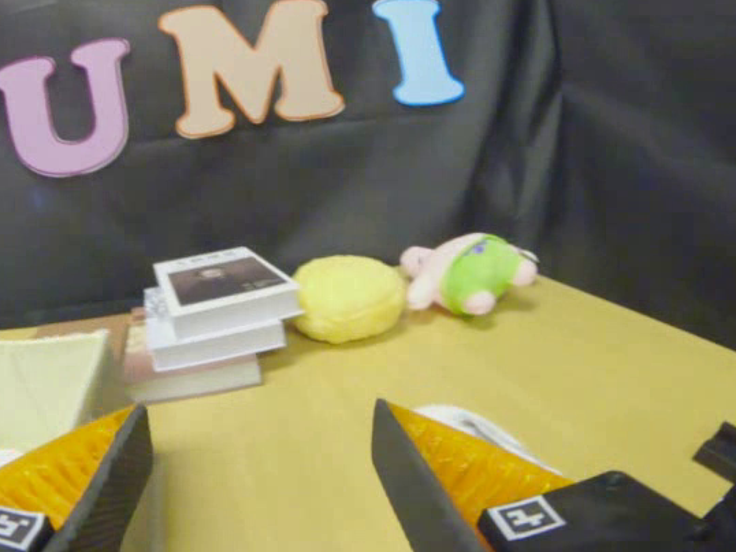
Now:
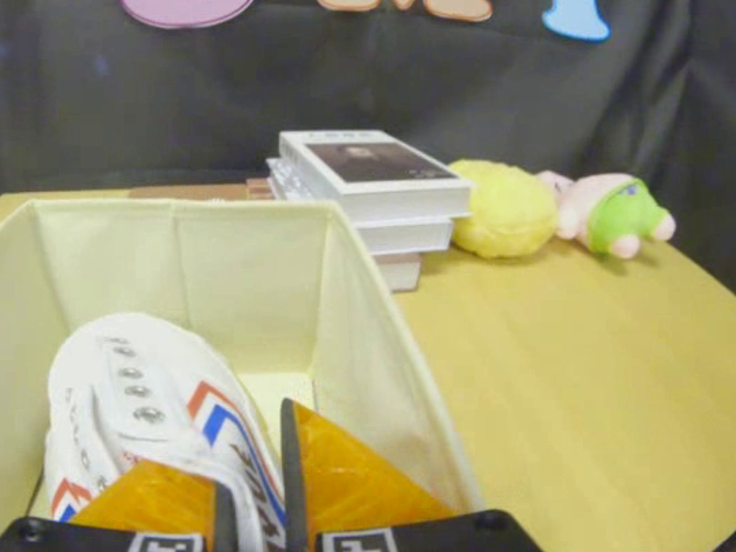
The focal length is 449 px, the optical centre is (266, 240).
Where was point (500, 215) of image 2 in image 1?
[331, 307]
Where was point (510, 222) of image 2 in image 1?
[343, 310]
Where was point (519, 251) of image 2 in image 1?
[366, 332]
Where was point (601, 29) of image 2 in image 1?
[455, 87]
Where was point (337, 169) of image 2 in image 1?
[181, 294]
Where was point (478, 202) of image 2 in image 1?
[308, 299]
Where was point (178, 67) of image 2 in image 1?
[72, 210]
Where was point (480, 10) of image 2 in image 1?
[332, 104]
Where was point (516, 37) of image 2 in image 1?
[373, 120]
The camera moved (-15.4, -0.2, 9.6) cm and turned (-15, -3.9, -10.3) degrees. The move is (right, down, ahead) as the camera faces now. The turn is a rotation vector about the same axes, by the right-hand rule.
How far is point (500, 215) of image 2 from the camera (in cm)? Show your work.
Match in image 1: (331, 307)
Lens distortion: too large to triangulate
Depth by eye ≈ 49.9 cm
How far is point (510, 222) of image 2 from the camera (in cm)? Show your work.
Match in image 1: (343, 310)
Lens distortion: too large to triangulate
Depth by eye ≈ 49.5 cm
